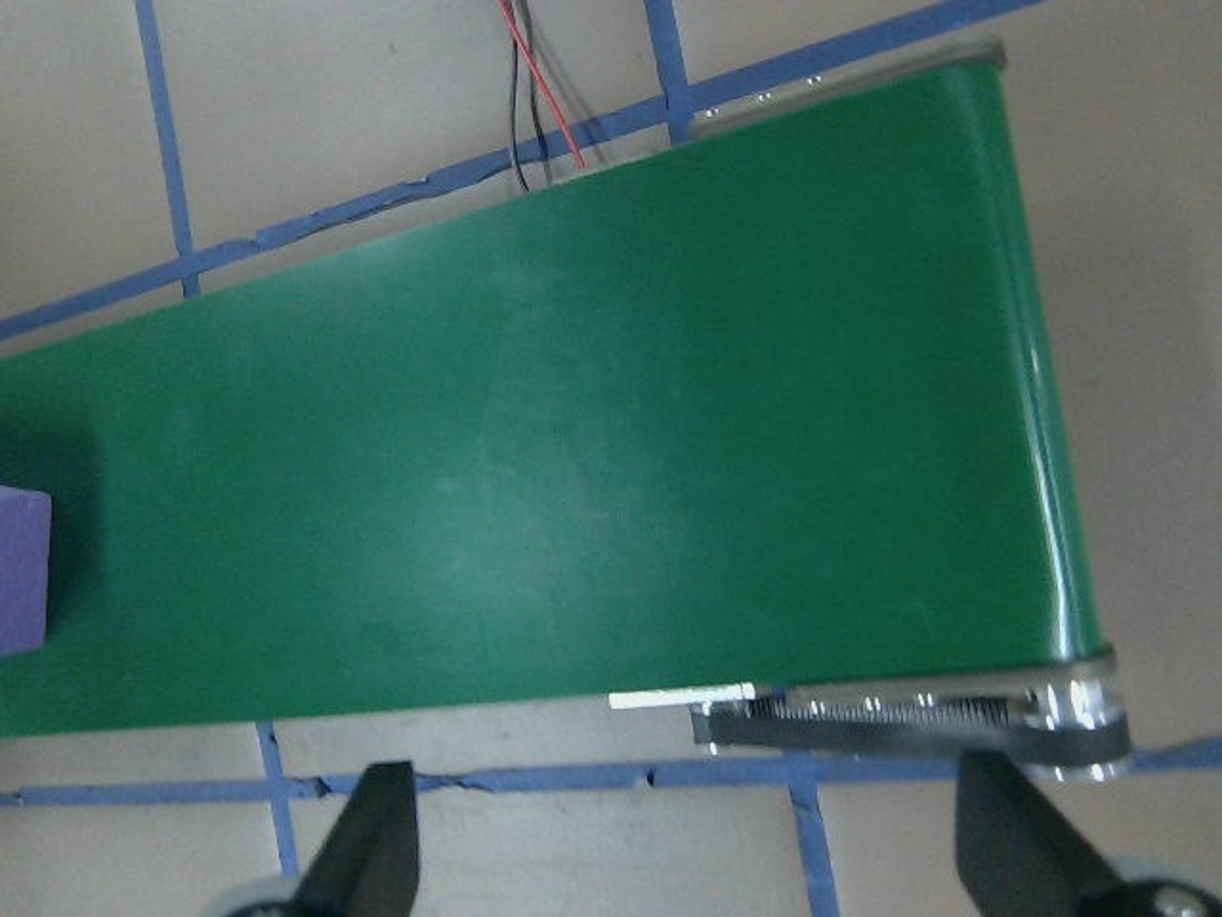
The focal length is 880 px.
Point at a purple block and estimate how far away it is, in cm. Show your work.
Location: (23, 507)
Endpoints: (25, 491), (25, 650)
Size in the image = 650 - 491 = 159 px
Physical size ≈ 6.2 cm
Depth = focal length * physical size / size in the image = 880 * 6.2 / 159 = 34.3 cm
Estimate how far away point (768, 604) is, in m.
0.241
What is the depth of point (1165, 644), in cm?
27.3
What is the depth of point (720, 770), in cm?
32.6
